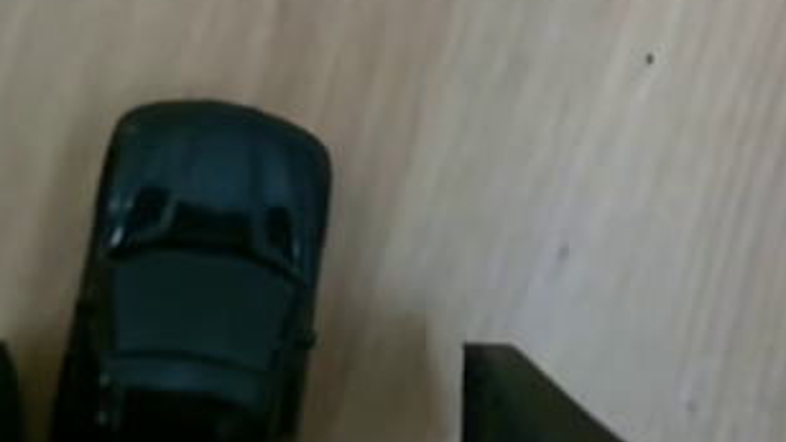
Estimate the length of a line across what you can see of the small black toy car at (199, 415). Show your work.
Physical size ≈ 2.7 cm
Opposite edges: (59, 389), (295, 434)
Size in pixels = √((295 - 59)² + (434 - 389)²) = 240 px
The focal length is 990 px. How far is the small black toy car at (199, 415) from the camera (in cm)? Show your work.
Distance from the camera = focal length × physical size / size in pixels = 990 × 2.7 / 240 = 11.1 cm
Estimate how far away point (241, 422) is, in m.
0.107
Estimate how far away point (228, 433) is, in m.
0.106
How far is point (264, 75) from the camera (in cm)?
13.3
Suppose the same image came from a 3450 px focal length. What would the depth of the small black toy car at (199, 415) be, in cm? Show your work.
Distance from the camera = focal length × physical size / size in pixels = 3450 × 2.7 / 240 = 38.8 cm
